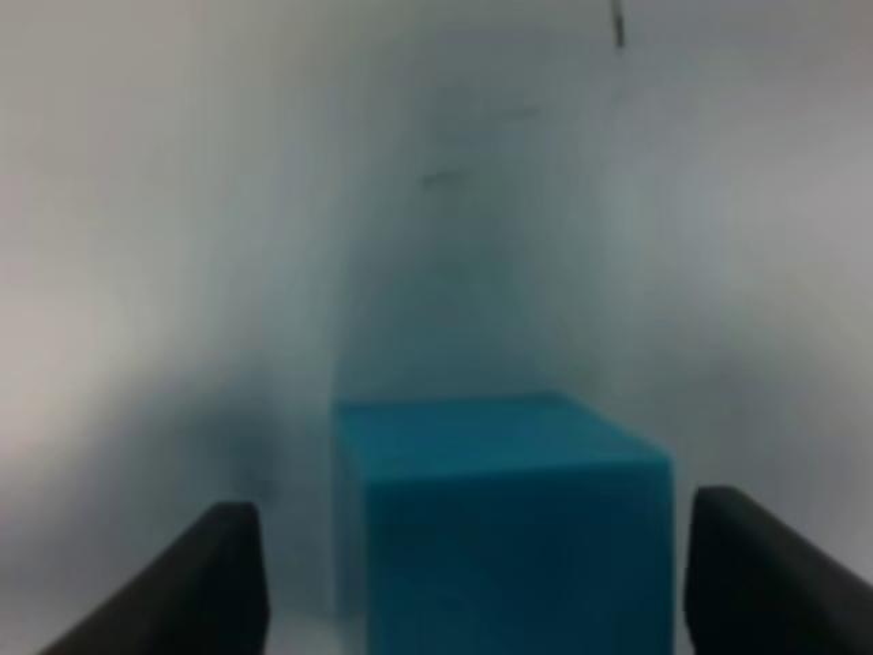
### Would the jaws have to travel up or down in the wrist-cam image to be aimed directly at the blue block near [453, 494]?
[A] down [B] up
B

